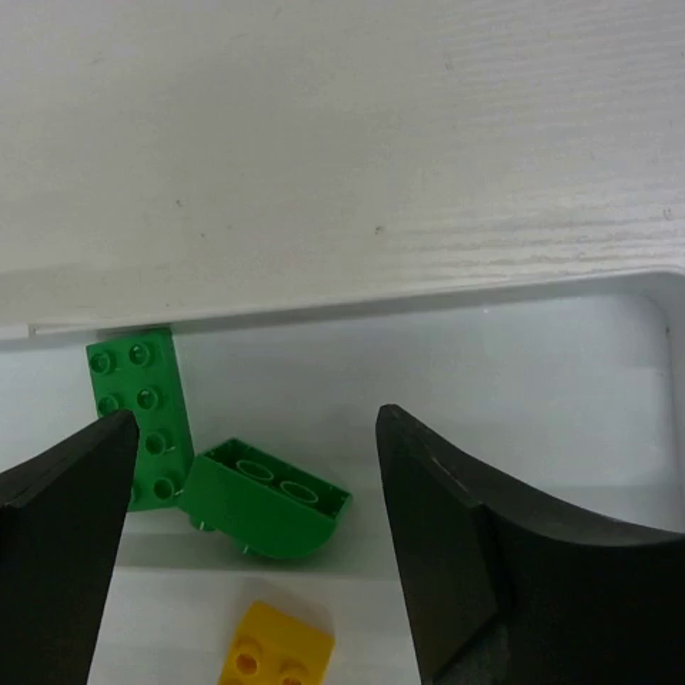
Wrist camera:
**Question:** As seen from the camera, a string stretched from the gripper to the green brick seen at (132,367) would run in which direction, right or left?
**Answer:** left

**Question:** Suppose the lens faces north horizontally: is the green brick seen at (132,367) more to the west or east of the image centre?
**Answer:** west

